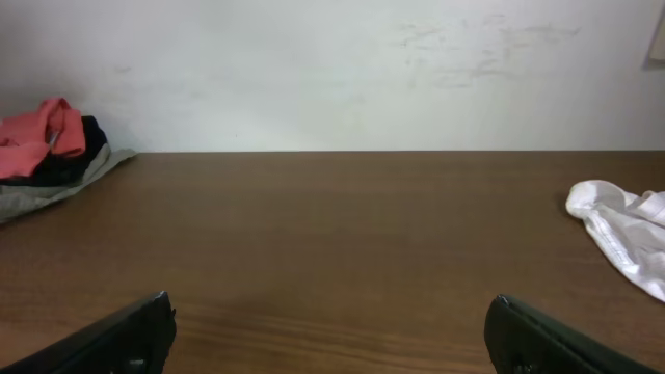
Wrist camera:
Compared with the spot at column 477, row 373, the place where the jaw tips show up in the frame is higher.
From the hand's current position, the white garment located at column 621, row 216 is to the right.
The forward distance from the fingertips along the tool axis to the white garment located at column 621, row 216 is 247 mm.
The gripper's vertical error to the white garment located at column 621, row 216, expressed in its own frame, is 110 mm down.
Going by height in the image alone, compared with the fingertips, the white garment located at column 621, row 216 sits higher.
